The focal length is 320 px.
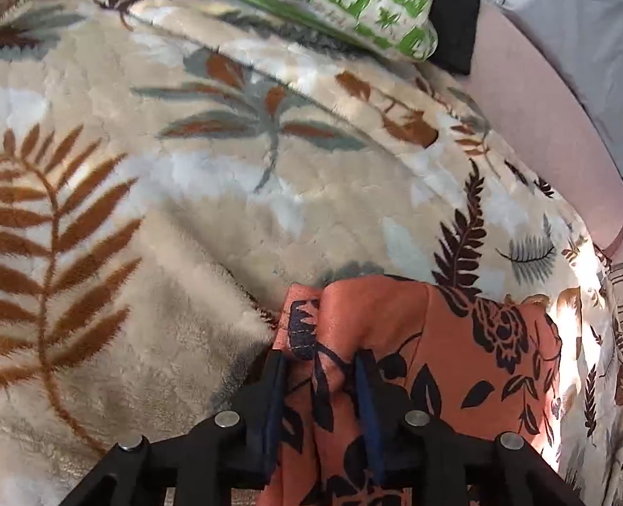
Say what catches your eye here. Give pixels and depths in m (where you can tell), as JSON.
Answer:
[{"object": "leaf-patterned blanket", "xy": [136, 179], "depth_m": 0.143}, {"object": "grey pillow", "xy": [593, 34]}, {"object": "garment", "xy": [463, 361], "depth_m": 0.140}]

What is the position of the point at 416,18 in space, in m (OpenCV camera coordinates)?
(0.103, -0.241, 0.246)

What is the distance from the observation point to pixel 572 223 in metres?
0.50

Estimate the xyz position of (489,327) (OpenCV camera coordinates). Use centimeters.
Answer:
(10.4, 4.2, 16.2)

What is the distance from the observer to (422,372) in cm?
12.6

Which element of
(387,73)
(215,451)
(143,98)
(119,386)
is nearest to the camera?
(215,451)

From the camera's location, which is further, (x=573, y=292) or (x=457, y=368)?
(x=573, y=292)

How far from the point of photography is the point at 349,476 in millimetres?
88

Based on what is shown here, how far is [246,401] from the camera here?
0.279ft

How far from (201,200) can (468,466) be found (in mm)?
158

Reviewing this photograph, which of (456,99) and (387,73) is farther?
(456,99)

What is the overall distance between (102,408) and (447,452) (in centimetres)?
11.6

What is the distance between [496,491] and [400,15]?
1.168ft

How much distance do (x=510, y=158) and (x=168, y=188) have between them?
1.710 feet

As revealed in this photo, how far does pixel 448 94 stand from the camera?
0.39m

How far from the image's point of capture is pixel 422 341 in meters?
0.13

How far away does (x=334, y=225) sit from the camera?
196 millimetres

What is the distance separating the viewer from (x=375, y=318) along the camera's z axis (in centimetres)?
12.1
